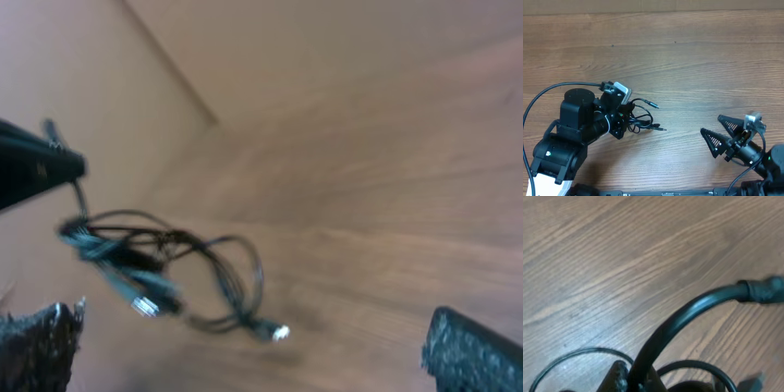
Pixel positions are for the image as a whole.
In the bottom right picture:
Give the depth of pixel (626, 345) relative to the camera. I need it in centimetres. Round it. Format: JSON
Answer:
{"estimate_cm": 36}
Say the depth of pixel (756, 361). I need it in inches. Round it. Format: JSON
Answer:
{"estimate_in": 16}
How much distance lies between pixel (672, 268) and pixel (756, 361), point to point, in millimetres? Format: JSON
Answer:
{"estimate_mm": 192}
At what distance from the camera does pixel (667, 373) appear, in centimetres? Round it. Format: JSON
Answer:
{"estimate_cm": 36}
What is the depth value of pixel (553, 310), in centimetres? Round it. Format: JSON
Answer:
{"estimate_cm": 36}
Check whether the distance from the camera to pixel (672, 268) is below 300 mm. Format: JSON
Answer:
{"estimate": false}
